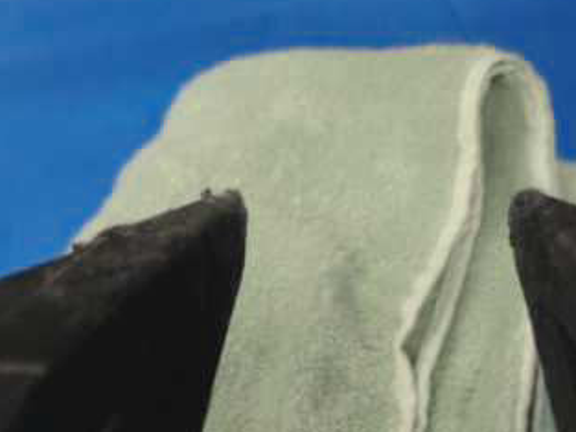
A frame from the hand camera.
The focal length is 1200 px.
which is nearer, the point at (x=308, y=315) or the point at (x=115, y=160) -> The point at (x=308, y=315)
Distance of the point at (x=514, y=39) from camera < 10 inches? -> No
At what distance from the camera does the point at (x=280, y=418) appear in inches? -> Approximately 15.9 inches
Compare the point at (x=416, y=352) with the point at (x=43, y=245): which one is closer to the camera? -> The point at (x=416, y=352)
